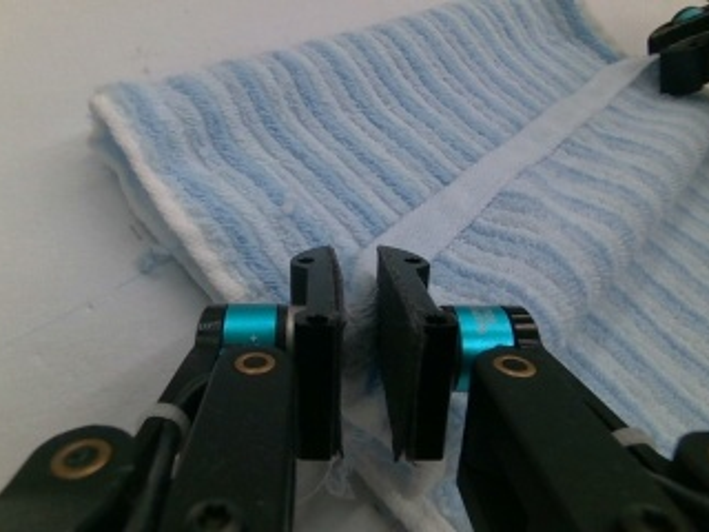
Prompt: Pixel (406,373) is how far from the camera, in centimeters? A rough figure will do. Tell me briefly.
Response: The estimated depth of pixel (406,373) from the camera is 8 cm.

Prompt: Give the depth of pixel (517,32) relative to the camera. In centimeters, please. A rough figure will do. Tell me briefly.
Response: The estimated depth of pixel (517,32) from the camera is 24 cm.

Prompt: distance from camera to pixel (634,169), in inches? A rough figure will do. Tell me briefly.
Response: Looking through the camera, pixel (634,169) is about 8 in away.

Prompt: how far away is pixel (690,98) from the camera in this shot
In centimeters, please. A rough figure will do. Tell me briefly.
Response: The z-distance from the camera to pixel (690,98) is 24 cm.

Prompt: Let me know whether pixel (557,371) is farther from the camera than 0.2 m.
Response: No.

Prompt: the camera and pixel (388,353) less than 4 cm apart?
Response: No.

